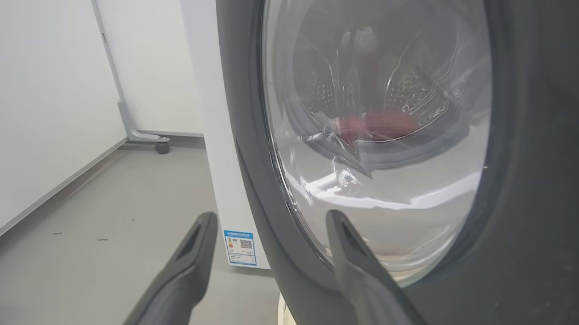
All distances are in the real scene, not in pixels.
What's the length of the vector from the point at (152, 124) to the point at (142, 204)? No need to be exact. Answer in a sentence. Taking depth into account, the point at (152, 124) and the point at (142, 204) are 40 cm apart.
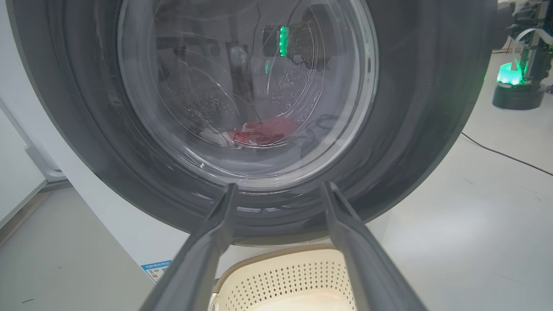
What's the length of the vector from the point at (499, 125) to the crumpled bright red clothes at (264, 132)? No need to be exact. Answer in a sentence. Taking depth into account, the point at (499, 125) and the crumpled bright red clothes at (264, 132) are 131 cm apart.
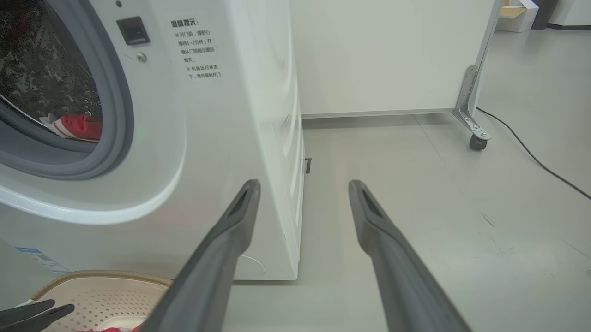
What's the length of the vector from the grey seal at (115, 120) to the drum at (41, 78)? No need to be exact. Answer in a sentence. Taking depth into account, the grey seal at (115, 120) and the drum at (41, 78) are 39 cm apart.
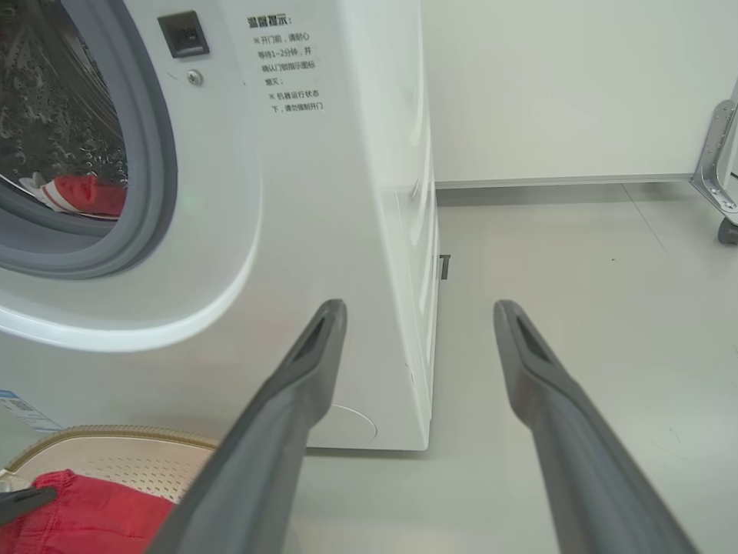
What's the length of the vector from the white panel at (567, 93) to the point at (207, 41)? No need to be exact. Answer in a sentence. Taking depth into account, the white panel at (567, 93) and the point at (207, 41) are 69 cm apart.
